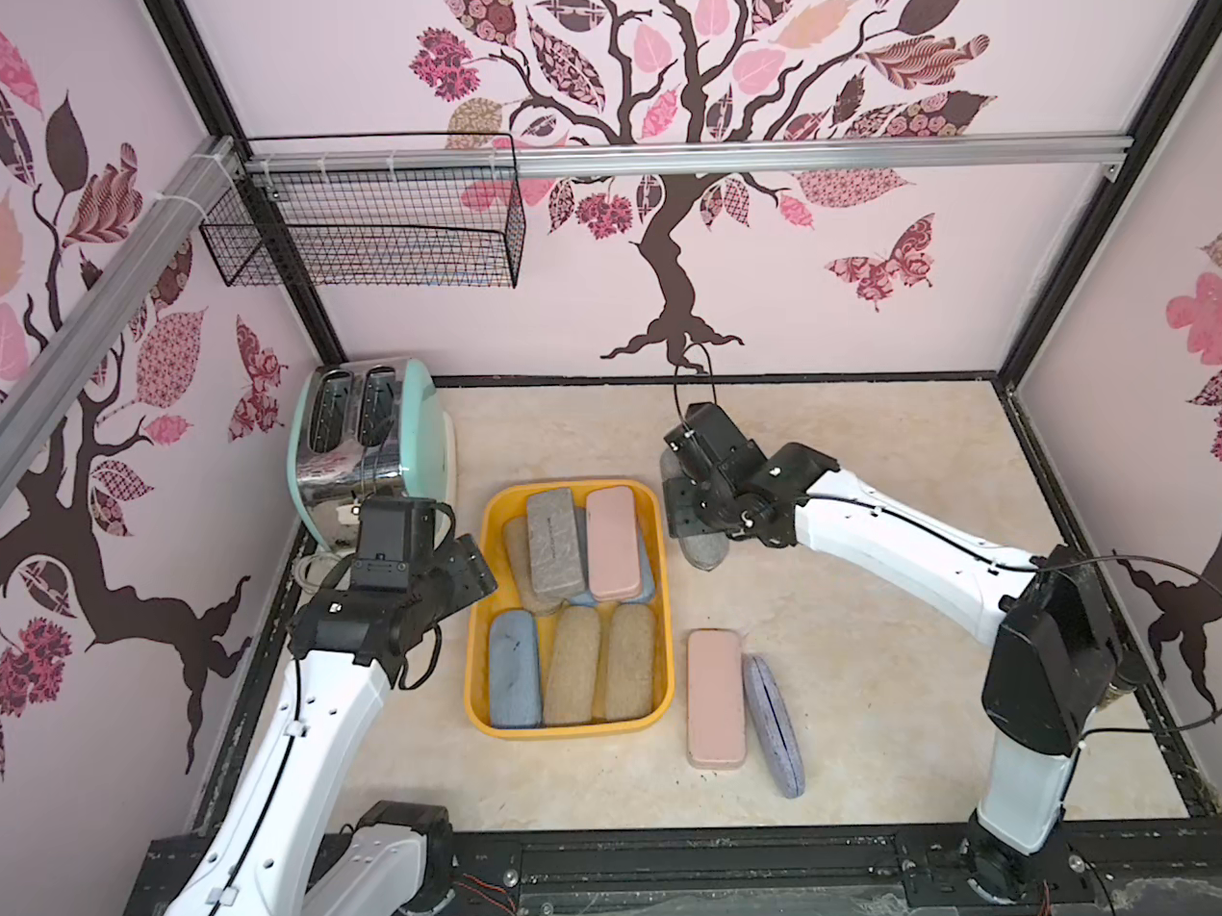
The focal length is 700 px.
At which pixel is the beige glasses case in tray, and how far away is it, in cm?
(627, 664), 86.8 cm
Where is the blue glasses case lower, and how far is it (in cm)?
(583, 598), 92.7 cm
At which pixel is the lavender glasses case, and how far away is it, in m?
(769, 710), 0.812 m
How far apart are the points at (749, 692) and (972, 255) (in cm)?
77.4
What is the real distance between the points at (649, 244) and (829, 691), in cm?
69.4
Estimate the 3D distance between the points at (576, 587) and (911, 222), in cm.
73.8
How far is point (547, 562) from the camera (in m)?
0.923
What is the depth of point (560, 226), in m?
1.059
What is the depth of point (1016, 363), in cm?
122.9
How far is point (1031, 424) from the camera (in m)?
1.237
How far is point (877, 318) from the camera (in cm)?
120.2
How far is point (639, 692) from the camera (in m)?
0.849
